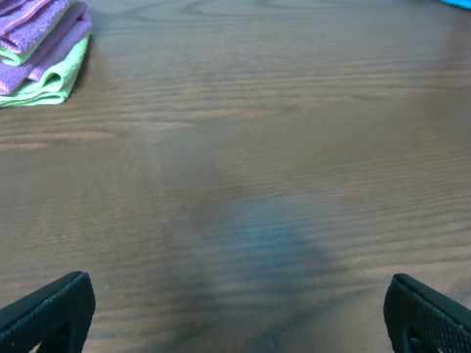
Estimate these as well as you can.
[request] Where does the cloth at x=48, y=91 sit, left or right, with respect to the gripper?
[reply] Left.
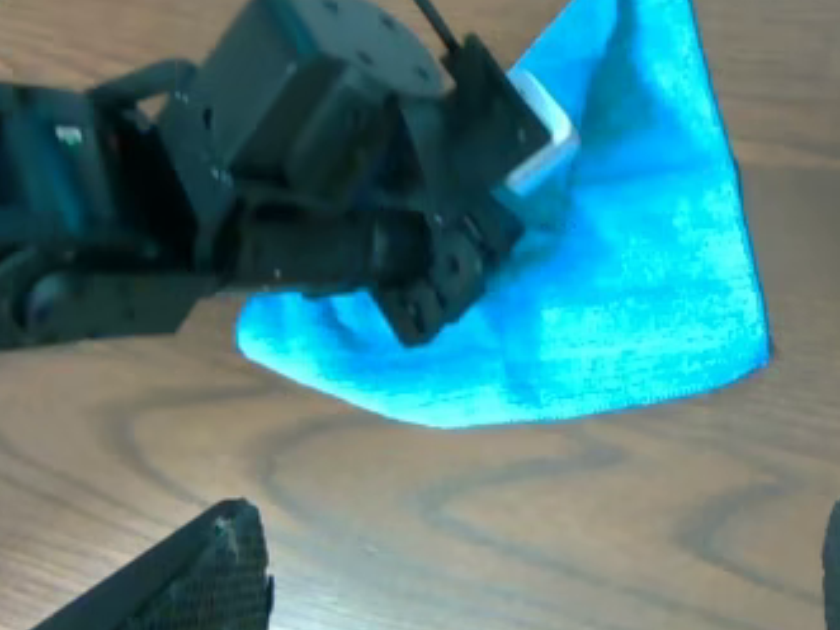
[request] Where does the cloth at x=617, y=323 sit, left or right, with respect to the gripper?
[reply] Right.
